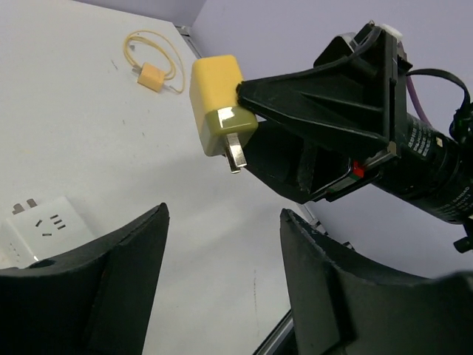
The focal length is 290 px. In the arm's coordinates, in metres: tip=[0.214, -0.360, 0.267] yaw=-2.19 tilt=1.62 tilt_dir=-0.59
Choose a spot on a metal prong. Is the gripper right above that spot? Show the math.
Metal prong: pixel (233, 151)
Spot straight below the gripper: (88, 326)
Gap right in the picture ≈ -0.005 m, ignoring height (the point only appears right of the landing spot because of the viewpoint)
Gap up in the picture ≈ 0.030 m
Picture right, in the arm's axes = (cos(yaw), sin(yaw)) = (cos(-2.19), sin(-2.19)) = (-0.580, -0.814)
Picture up, in the arm's axes = (-sin(yaw), cos(yaw)) = (0.814, -0.580)
Move = gap right × picture right + gap up × picture up = -0.005 × (-0.580, -0.814) + 0.030 × (0.814, -0.580) = (0.027, -0.013) m
New position = tip + move = (0.214, -0.360) + (0.027, -0.013) = (0.241, -0.373) m
Distance to move = √(0.027² + (-0.013)²) = 0.030 m
Lined up (within 0.02 m)? 0.030 ≥ 0.02, so no
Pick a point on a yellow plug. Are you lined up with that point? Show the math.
Yellow plug: pixel (227, 126)
Spot straight below the gripper: (88, 326)
Gap right in the picture ≈ -0.017 m, ignoring height (the point only appears right of the landing spot because of the viewpoint)
Gap up in the picture ≈ 0.032 m
Picture right, in the arm's axes = (cos(yaw), sin(yaw)) = (cos(-2.19), sin(-2.19)) = (-0.580, -0.814)
Picture up, in the arm's axes = (-sin(yaw), cos(yaw)) = (0.814, -0.580)
Move = gap right × picture right + gap up × picture up = -0.017 × (-0.580, -0.814) + 0.032 × (0.814, -0.580) = (0.036, -0.005) m
New position = tip + move = (0.214, -0.360) + (0.036, -0.005) = (0.250, -0.365) m
Distance to move = √(0.036² + (-0.005)²) = 0.036 m
Lined up (within 0.02 m)? 0.036 ≥ 0.02, so no
